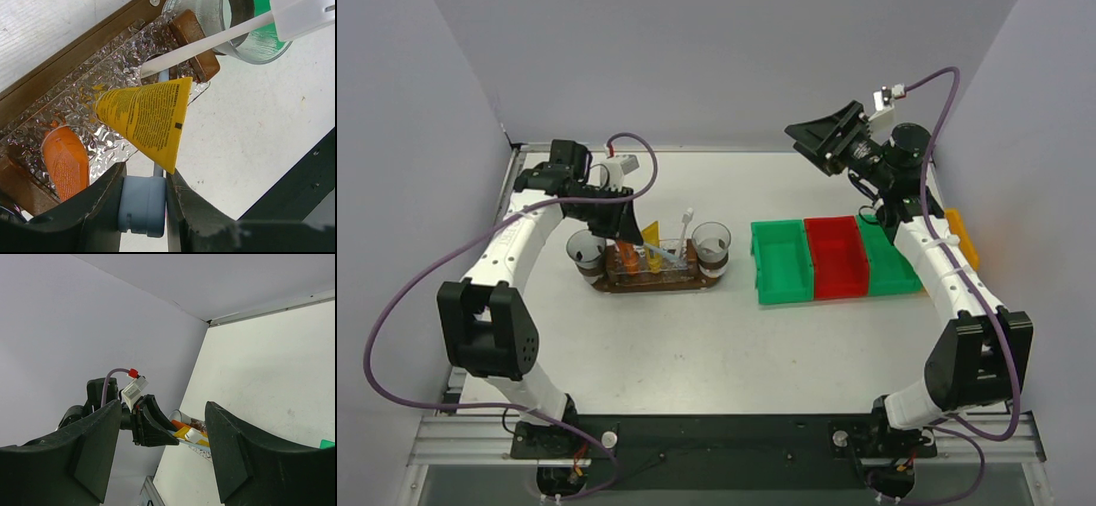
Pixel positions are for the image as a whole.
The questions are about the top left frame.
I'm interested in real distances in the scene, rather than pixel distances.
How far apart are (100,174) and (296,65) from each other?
0.37 m

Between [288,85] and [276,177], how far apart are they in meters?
0.16

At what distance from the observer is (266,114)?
1.407ft

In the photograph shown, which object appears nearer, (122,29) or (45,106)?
(45,106)

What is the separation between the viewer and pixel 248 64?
15.29 inches

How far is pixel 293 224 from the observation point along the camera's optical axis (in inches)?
1.30

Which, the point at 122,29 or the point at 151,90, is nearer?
the point at 151,90

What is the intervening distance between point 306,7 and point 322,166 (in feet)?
1.53

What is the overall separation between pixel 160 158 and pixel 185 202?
0.153ft

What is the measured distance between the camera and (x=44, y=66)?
23.6 centimetres

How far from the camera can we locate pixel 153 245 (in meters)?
0.38

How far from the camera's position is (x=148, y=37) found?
20.7 centimetres

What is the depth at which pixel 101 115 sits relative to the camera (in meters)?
0.20

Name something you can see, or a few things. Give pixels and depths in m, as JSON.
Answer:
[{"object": "tray", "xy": [40, 89], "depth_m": 0.238}, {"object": "white toothbrush", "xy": [223, 34], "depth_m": 0.184}, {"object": "orange toothpaste tube", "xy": [65, 164], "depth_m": 0.133}, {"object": "yellow toothpaste tube", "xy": [148, 119], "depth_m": 0.149}]

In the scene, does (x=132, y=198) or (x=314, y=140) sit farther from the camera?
(x=314, y=140)

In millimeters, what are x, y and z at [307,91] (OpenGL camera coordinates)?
(237, 58, -465)

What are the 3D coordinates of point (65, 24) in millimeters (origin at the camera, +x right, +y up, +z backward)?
(-101, 100, -262)

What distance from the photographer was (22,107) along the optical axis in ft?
0.77
